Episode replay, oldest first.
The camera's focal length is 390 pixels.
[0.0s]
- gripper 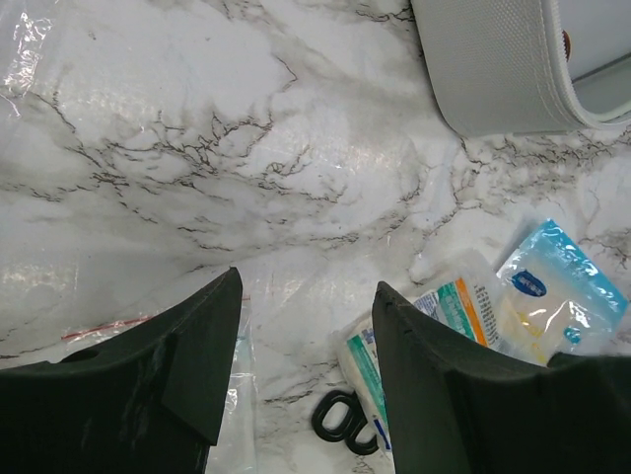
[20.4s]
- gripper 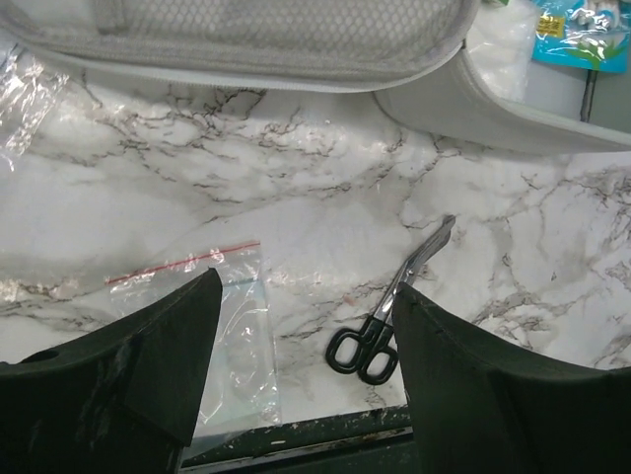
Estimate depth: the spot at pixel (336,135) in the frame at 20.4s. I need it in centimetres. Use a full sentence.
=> Relative to the camera, the spot at pixel (336,135) in the frame at 20.4s sits at a depth of 25.4 cm.
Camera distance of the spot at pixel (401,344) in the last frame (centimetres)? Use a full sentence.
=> From the lens, the spot at pixel (401,344) in the last frame is about 13.6 cm away.
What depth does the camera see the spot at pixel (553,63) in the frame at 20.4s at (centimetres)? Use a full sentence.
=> The spot at pixel (553,63) in the frame at 20.4s has a depth from the camera of 31.8 cm.
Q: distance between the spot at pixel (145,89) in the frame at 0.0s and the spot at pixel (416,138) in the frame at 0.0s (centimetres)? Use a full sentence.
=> The distance separating the spot at pixel (145,89) in the frame at 0.0s and the spot at pixel (416,138) in the frame at 0.0s is roughly 15.3 cm.
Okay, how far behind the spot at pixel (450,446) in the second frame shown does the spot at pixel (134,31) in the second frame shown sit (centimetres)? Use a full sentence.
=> The spot at pixel (134,31) in the second frame shown is more remote from the camera than the spot at pixel (450,446) in the second frame shown by 8.3 cm.
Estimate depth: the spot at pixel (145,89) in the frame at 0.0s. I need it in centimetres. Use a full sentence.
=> The spot at pixel (145,89) in the frame at 0.0s is at a depth of 17.4 cm.
